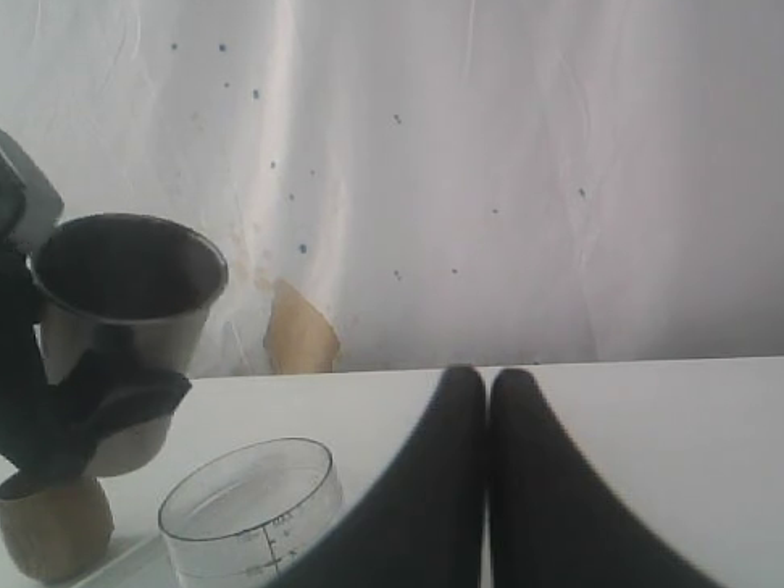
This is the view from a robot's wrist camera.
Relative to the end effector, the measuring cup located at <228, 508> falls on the left.
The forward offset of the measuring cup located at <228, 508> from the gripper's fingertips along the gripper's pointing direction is 290 mm.
